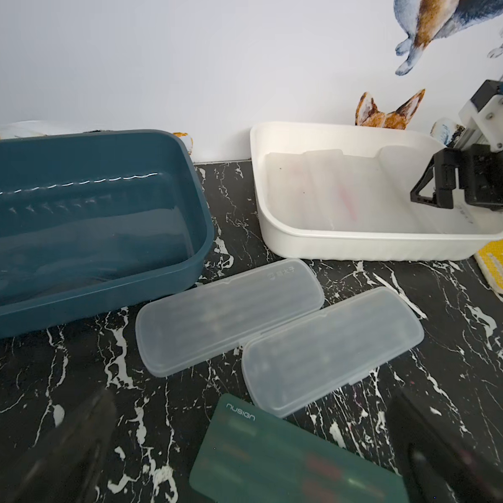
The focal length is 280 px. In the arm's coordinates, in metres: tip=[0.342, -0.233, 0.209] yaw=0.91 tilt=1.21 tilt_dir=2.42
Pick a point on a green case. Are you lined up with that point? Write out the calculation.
Green case: at (260, 460)
Going straight down, the gripper lands at: (221, 469)
Offset right in the picture ≈ 0.032 m
Offset up in the picture ≈ 0.006 m
Picture right, in the arm's axes = (cos(yaw), sin(yaw)) = (cos(0.91), sin(0.91)) = (0.614, 0.790)
Picture up, in the arm's axes = (-sin(yaw), cos(yaw)) = (-0.790, 0.614)
Move = offset right × picture right + offset up × picture up = 0.032 × (0.614, 0.790) + 0.006 × (-0.790, 0.614) = (0.015, 0.029) m
New position = tip + move = (0.342, -0.233) + (0.015, 0.029) = (0.357, -0.204) m
Length of the move = √(0.015² + 0.029²) = 0.033 m
Lined up (within 0.02 m)? 0.033 ≥ 0.02, so no
